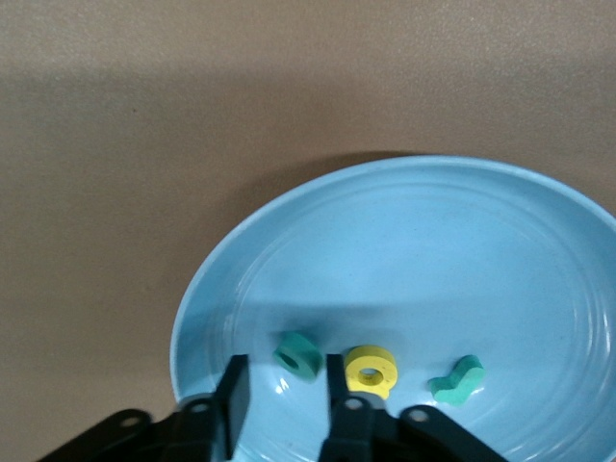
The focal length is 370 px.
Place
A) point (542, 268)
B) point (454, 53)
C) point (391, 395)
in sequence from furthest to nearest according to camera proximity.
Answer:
1. point (391, 395)
2. point (542, 268)
3. point (454, 53)

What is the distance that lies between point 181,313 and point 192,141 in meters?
0.066

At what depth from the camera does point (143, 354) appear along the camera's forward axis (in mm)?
186

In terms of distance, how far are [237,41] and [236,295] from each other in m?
0.099

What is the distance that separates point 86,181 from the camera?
151 millimetres

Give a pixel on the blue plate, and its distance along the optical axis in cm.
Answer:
[462,250], 15.2 cm

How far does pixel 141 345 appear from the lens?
18.4 cm

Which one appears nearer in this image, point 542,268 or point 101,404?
point 542,268

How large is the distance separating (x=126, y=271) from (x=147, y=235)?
22mm

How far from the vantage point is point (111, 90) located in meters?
0.137

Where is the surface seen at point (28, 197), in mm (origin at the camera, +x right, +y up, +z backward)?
(-119, 16, -155)

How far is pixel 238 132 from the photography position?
14.1cm

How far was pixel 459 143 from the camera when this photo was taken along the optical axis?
5.46 inches

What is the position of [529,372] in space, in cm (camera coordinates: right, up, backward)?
(10.2, -6.4, -17.2)

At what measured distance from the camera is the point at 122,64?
0.133m

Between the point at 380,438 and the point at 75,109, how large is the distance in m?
0.156

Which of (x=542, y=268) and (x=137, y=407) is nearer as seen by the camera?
(x=542, y=268)

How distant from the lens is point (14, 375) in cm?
19.6
